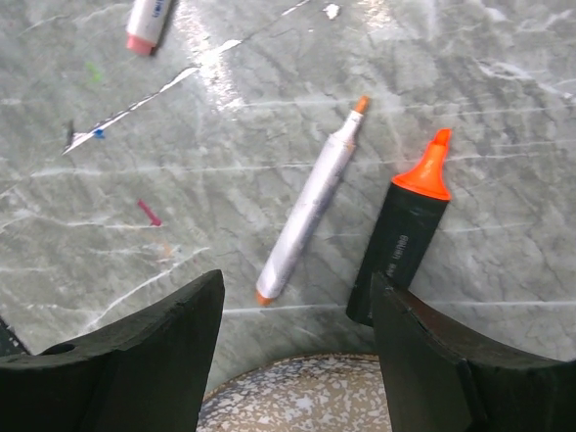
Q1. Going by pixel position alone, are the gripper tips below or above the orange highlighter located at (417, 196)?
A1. below

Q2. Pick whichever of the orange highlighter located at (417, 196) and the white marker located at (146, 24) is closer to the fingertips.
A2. orange highlighter

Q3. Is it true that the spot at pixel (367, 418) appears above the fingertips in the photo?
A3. no

